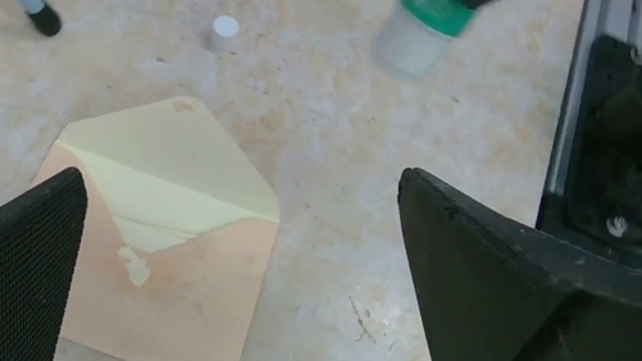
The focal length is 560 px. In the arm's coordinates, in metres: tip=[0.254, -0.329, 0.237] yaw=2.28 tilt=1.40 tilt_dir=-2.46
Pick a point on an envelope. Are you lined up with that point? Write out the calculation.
Envelope: at (182, 214)
Going straight down, the gripper lands at: (190, 323)
Offset right in the picture ≈ -0.008 m
Offset up in the picture ≈ 0.069 m
Picture right, in the arm's axes = (cos(yaw), sin(yaw)) = (cos(2.28), sin(2.28)) = (-0.651, 0.759)
Picture up, in the arm's axes = (-sin(yaw), cos(yaw)) = (-0.759, -0.651)
Move = offset right × picture right + offset up × picture up = -0.008 × (-0.651, 0.759) + 0.069 × (-0.759, -0.651) = (-0.047, -0.051) m
Goal = tip + move = (0.254, -0.329) + (-0.047, -0.051) = (0.207, -0.380) m
Distance to move = √((-0.047)² + (-0.051)²) = 0.069 m
Lined up (within 0.02 m)? 0.069 ≥ 0.02, so no
